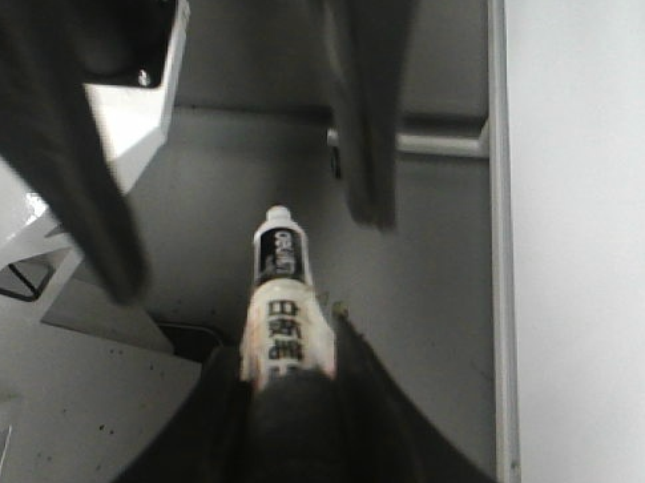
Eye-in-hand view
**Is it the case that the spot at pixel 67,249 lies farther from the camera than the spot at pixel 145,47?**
yes

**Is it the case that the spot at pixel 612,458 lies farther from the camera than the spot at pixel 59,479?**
no

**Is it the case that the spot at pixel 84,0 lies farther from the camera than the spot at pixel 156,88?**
no

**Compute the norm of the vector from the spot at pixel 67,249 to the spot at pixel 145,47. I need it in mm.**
173 millimetres

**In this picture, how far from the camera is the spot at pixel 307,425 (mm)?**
86 millimetres

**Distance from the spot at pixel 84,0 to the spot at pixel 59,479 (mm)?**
423 millimetres

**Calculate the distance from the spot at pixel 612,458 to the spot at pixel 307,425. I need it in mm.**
349 millimetres

